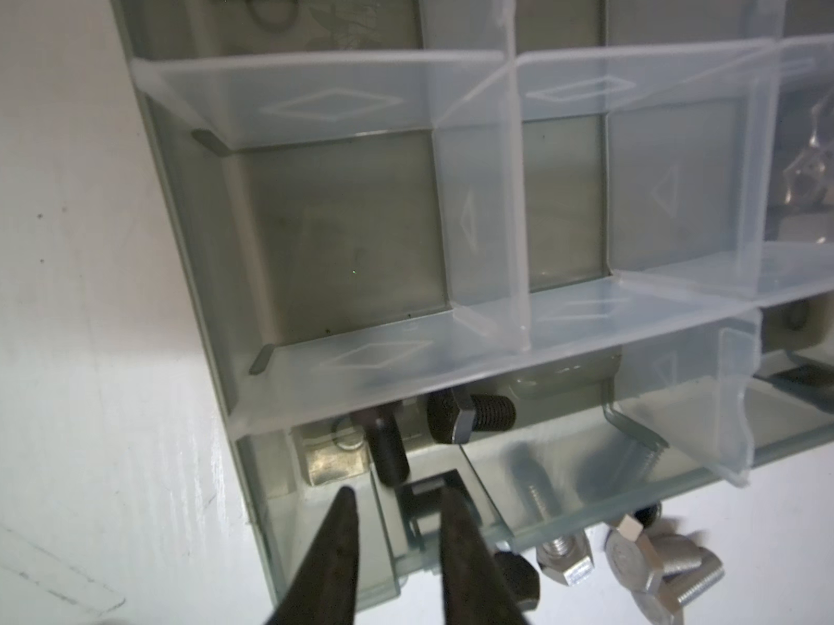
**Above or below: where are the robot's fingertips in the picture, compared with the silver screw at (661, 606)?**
above

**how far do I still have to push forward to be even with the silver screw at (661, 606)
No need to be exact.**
approximately 3 centimetres

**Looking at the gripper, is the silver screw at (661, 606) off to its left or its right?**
right

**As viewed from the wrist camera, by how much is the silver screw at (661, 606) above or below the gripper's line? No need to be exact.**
down: 12 centimetres

